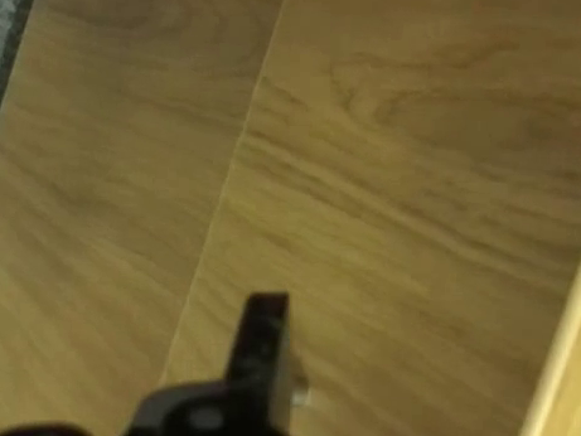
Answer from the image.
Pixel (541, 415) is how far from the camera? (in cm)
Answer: Around 18.9 cm.
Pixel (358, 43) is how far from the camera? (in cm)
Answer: Around 26.5 cm.
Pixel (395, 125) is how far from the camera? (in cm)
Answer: Around 24.4 cm.
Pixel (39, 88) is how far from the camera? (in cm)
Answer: Around 78.0 cm.
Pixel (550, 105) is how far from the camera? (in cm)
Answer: Around 20.1 cm.
